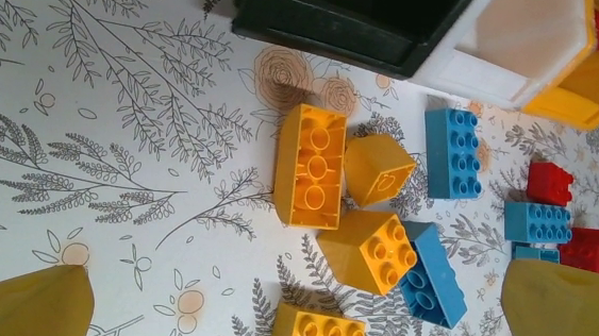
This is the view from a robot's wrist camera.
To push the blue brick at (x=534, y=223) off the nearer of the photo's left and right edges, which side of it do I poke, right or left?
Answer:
Left
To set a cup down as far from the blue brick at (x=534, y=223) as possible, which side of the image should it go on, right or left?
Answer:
Left
